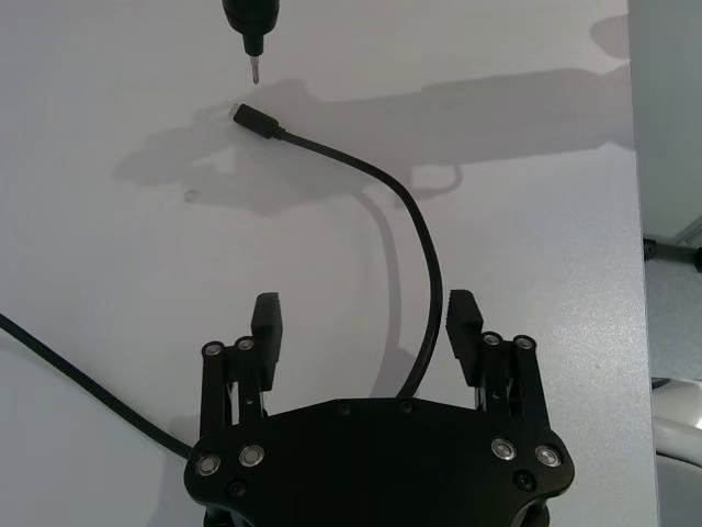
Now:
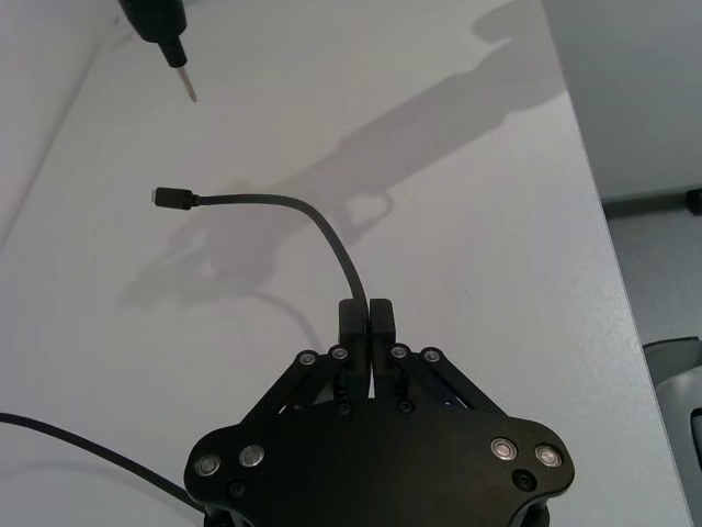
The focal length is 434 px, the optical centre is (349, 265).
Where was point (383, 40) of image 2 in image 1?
out of view
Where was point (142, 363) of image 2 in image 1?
[75, 268]
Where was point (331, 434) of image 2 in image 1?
on the gripper
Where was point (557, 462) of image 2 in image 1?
on the gripper
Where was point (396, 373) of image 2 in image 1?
moved
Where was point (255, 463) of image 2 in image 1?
on the gripper
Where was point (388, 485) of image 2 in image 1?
on the gripper
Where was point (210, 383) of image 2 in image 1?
[157, 316]
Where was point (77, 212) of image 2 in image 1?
[28, 59]
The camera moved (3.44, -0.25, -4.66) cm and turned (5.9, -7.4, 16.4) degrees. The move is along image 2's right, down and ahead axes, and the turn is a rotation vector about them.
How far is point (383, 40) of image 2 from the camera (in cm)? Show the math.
Same point in image 1: out of view, so can't triangulate
Depth ≈ 44.5 cm
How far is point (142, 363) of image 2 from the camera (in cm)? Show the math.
Same point in image 1: (75, 268)
Lens distortion: small
With the camera's turn undone = (75, 268) rotated by (-5.9, 7.4, -16.4) degrees = (161, 376)
Disparity in x = 161 − 142 = 19 px
Pixels from centre = 161 − 349 = -188 px
Depth = (focal length × move right − pixels from centre × move ahead) ÷ disparity = (434 × 3.44 − (-188) × (-4.66)) ÷ 19 = (1492.96 − 876.08) ÷ 19 = 616.88 ÷ 19 = 32.5 cm
